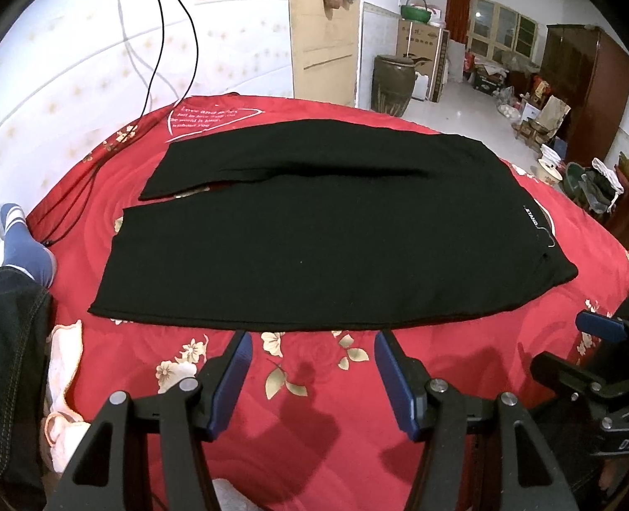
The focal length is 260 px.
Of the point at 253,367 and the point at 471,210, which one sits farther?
the point at 471,210

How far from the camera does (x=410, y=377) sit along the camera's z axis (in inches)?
3.07

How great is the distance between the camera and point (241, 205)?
28.2cm

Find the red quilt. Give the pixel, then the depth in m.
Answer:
[315,397], 0.172 m

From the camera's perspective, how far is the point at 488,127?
1.956 m

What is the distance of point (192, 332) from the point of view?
0.657ft

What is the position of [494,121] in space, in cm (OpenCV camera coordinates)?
(208.9, -157.9, 211.8)

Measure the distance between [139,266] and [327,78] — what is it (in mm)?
1334

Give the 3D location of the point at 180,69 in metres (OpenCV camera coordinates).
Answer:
(-0.322, -0.460, 0.437)

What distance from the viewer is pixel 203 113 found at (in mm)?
465

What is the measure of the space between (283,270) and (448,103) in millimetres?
3079

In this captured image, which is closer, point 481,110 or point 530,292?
point 530,292

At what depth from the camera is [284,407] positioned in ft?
0.547

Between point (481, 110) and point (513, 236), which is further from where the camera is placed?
point (481, 110)

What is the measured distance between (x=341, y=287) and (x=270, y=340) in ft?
0.252

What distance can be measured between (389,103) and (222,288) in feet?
6.651

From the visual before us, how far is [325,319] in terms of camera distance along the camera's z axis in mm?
207

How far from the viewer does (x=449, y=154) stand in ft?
1.183
